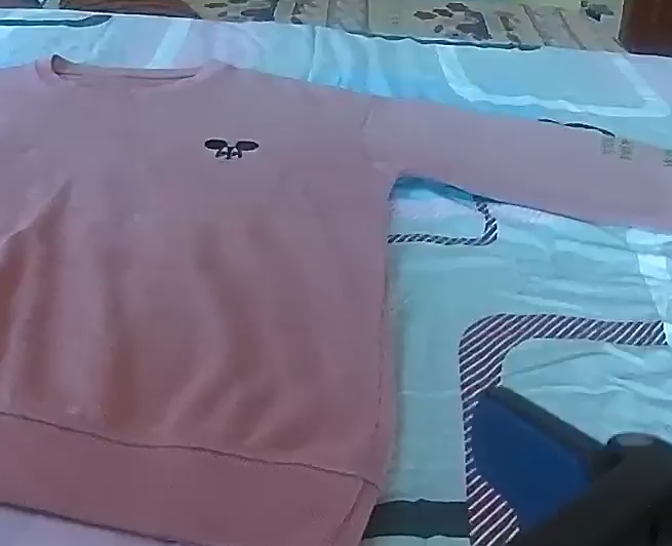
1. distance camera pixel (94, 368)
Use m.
roughly 0.391m
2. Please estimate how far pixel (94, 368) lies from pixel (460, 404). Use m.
roughly 0.194m
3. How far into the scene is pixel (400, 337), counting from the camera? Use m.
roughly 0.443m
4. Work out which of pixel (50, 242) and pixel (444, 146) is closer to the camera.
pixel (50, 242)
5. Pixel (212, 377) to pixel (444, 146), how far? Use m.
roughly 0.339m
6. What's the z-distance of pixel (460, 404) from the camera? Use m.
roughly 0.400m
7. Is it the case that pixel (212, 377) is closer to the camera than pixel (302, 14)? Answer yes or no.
yes
